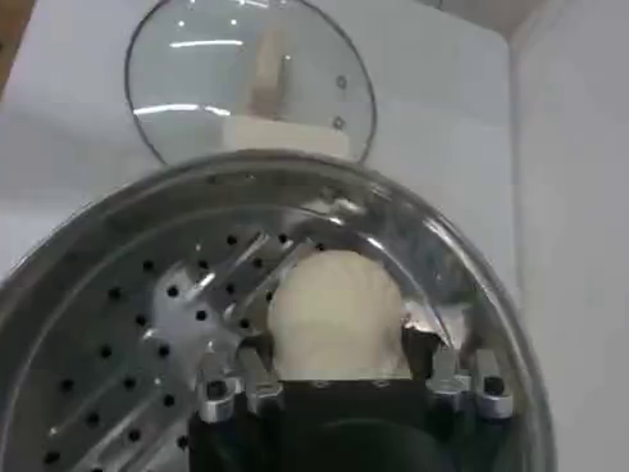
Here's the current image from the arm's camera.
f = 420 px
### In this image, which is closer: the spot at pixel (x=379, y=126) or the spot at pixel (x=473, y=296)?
the spot at pixel (x=473, y=296)

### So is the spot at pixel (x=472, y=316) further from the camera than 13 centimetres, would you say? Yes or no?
yes

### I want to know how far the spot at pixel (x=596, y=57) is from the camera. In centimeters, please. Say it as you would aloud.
forty-nine centimetres

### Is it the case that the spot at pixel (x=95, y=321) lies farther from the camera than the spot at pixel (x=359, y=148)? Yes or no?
no

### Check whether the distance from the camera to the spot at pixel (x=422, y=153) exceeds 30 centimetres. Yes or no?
yes

